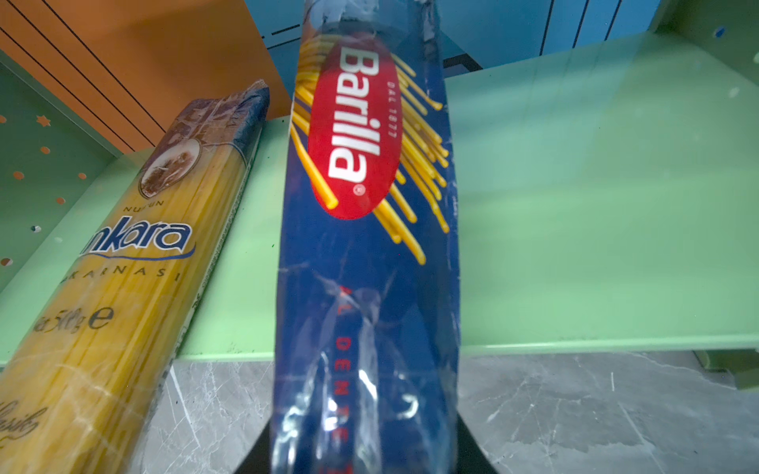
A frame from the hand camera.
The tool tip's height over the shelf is 0.016m.
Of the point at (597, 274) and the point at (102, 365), the point at (102, 365) is higher.
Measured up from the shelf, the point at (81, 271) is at 0.034m.
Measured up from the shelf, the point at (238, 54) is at 0.017m.
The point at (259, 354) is 0.000m above the shelf.
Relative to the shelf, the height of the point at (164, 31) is 0.058m.
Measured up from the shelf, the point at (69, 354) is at 0.033m.
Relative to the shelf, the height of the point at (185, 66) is 0.022m.
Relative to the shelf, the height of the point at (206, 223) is 0.018m.
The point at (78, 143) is 0.027m above the shelf.
